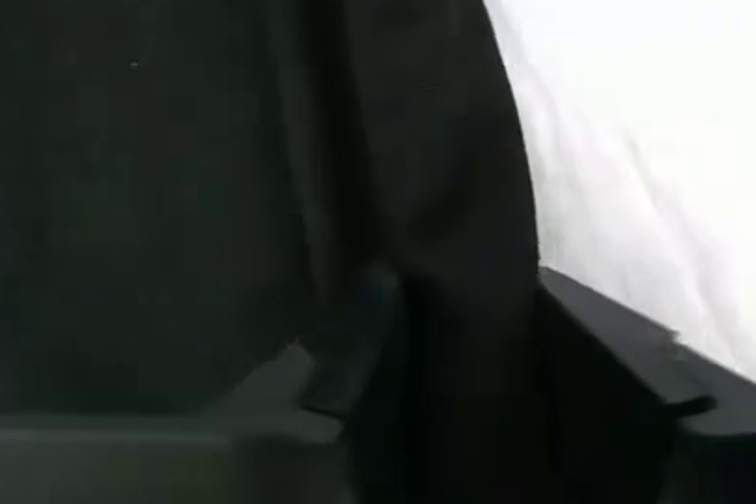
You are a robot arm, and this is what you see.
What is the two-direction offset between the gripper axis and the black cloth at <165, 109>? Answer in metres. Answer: 0.060 m left and 0.031 m up
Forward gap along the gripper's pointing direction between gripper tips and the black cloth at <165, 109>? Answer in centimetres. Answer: 2.5 cm
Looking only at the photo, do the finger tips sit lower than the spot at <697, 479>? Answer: no
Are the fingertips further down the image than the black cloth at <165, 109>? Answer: yes
